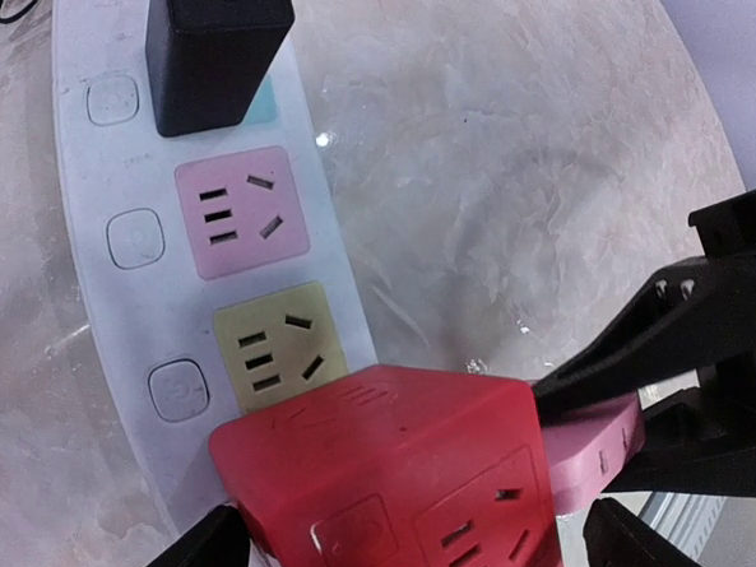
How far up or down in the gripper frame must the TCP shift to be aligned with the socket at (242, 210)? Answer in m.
Up 0.059m.
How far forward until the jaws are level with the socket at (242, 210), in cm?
5.5cm.
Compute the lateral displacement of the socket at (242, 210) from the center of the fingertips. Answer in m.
Left 0.047m.
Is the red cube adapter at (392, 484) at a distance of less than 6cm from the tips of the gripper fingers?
Yes.
